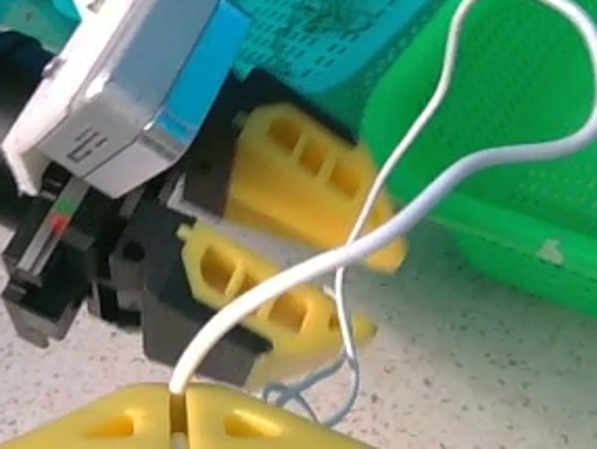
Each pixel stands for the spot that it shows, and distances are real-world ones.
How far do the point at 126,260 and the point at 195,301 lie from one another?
2.1 centimetres

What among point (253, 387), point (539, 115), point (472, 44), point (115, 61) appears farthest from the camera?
point (539, 115)

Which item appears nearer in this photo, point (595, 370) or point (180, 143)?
point (180, 143)

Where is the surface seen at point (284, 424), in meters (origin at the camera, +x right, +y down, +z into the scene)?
(-0.002, 0.019, 0.083)

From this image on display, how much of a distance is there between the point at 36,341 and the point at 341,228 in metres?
0.097

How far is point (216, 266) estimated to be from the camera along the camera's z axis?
0.223 meters

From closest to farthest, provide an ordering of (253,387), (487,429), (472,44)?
(253,387)
(487,429)
(472,44)

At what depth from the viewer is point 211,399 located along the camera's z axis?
0.087 metres

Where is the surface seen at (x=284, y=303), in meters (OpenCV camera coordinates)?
(-0.004, 0.021, 0.230)

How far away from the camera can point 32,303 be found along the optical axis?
222 mm

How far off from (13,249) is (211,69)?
0.264 ft

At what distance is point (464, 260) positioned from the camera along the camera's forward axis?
459mm

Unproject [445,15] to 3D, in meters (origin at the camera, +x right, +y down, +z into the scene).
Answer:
(0.077, -0.110, 0.436)

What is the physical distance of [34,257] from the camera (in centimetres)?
20.9

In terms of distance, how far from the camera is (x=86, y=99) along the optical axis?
163 mm

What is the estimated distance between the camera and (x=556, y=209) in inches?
18.08

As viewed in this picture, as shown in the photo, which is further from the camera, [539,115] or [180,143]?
[539,115]

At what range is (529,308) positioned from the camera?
43.3 cm

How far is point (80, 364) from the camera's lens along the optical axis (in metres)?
0.468

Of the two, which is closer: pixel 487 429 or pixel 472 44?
pixel 487 429

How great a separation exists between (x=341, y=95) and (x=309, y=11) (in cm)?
22.9

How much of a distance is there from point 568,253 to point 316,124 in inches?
5.29
